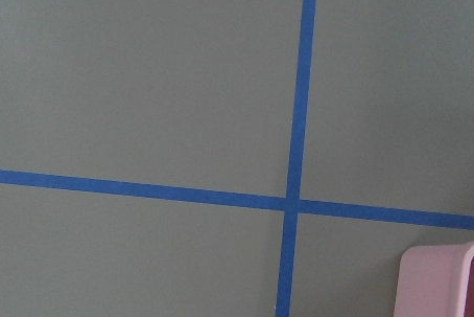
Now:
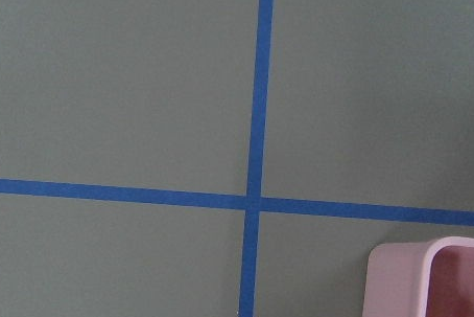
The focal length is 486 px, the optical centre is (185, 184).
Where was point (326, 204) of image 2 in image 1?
[361, 208]
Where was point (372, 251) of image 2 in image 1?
[404, 253]
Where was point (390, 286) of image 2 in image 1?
[426, 284]
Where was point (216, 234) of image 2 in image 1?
[256, 233]
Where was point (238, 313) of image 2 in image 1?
[276, 308]
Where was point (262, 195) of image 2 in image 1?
[301, 197]
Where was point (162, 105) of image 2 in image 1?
[208, 110]
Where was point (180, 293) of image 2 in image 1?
[221, 288]
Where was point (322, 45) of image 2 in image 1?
[359, 58]
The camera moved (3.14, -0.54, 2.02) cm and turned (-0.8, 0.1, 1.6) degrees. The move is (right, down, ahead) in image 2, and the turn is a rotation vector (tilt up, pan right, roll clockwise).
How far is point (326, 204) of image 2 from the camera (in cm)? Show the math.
Match in image 1: (361, 208)
Lens distortion: small
With the camera's turn undone = (361, 208) rotated by (0.8, -0.1, -1.6) degrees = (360, 196)
Shift in x = 360 - 326 = 34 px
Pixels from centre = 360 - 185 = 175 px
Depth = (focal length * move right - pixels from centre * move ahead) / shift = (486 * 3.14 - 175 * 2.02) / 34 = (1526.04 - 353.5) / 34 = 1172.54 / 34 = 34.5 cm
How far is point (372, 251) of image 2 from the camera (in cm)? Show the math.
Match in image 1: (404, 253)
Lens distortion: small
With the camera's turn undone = (404, 253) rotated by (0.8, -0.1, -1.6) degrees = (404, 240)
Shift in x = 404 - 372 = 32 px
Pixels from centre = 404 - 185 = 219 px
Depth = (focal length * move right - pixels from centre * move ahead) / shift = (486 * 3.14 - 219 * 2.02) / 32 = (1526.04 - 442.38) / 32 = 1083.66 / 32 = 33.9 cm
